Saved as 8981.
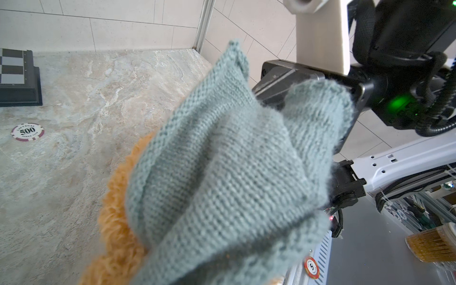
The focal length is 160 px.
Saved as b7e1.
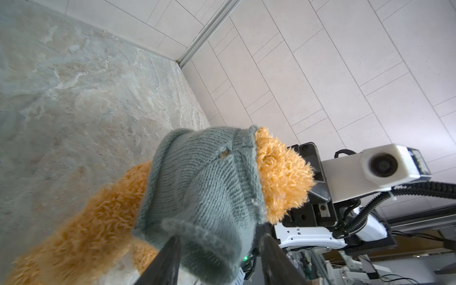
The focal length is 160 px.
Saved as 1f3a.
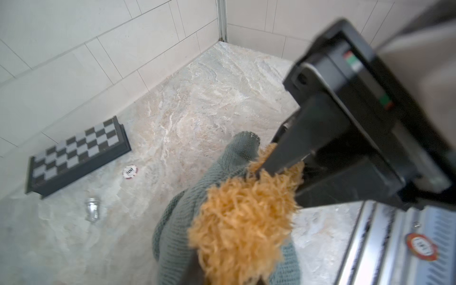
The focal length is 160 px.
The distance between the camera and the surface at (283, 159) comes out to 3.6 inches.
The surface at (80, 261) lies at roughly 13.0 inches from the camera.
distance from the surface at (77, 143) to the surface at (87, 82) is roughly 7.1 inches
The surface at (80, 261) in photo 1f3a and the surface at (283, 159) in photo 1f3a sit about 17.9 inches from each other.
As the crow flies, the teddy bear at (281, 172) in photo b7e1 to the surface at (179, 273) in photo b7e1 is 14.2 inches.
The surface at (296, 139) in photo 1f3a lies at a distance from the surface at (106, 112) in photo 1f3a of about 25.9 inches.
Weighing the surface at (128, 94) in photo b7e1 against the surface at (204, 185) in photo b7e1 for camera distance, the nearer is the surface at (204, 185) in photo b7e1.
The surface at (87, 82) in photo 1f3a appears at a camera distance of 19.1 inches.
